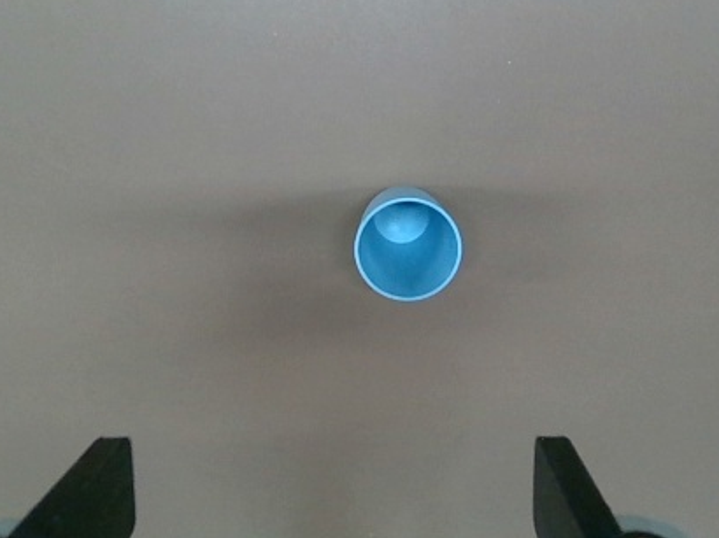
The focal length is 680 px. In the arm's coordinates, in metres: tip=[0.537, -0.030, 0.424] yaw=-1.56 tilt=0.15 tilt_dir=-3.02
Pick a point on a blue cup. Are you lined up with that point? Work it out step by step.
Blue cup: at (405, 240)
Going straight down, the gripper lands at: (357, 149)
Error right in the picture ~ 0.040 m
Error up in the picture ~ -0.079 m
Picture right, in the arm's axes = (cos(yaw), sin(yaw)) = (cos(-1.56), sin(-1.56)) = (0.011, -1.000)
Picture up, in the arm's axes = (-sin(yaw), cos(yaw)) = (1.000, 0.011)
Move = error right * picture right + error up * picture up = 0.040 * (0.011, -1.000) + (-0.079) * (1.000, 0.011) = (-0.079, -0.041) m
Goal = tip + move = (0.537, -0.030) + (-0.079, -0.041) = (0.458, -0.071) m
Distance to move = sqrt((-0.079)**2 + (-0.041)**2) = 0.089 m
Lined up (within 0.02 m)? 0.089 >= 0.02, so no
